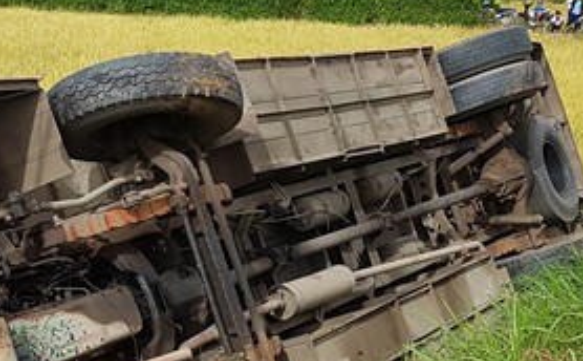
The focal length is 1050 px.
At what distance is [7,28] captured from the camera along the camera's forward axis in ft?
76.0

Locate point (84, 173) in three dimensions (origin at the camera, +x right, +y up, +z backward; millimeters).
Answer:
(-872, 33, -4378)

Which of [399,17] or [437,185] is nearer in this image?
[437,185]

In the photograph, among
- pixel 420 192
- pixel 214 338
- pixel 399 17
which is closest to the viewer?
pixel 214 338

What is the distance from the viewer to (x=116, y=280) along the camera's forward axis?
4.19 metres

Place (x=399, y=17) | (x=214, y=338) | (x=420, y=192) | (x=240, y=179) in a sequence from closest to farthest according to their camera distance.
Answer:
(x=214, y=338) → (x=240, y=179) → (x=420, y=192) → (x=399, y=17)

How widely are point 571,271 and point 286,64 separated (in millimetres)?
1688

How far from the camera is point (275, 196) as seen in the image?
5111mm

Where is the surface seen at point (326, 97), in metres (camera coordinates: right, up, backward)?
(0.17, 0.42, -5.47)

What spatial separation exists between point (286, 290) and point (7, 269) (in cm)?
122

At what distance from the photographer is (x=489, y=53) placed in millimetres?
6561

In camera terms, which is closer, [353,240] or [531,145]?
[353,240]

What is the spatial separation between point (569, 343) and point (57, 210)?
2.01 metres

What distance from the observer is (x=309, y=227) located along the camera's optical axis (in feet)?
17.3

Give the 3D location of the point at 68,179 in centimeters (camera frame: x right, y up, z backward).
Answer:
(-94, 1, -437)

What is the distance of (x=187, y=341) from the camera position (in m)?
4.00

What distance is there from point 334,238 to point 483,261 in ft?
3.00

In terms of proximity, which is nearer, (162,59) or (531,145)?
(162,59)

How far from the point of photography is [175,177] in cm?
404

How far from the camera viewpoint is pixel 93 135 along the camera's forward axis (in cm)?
411

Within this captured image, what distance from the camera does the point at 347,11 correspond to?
31.2 meters

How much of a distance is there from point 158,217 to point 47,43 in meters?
16.9

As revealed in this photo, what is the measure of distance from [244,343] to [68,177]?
3.17 ft
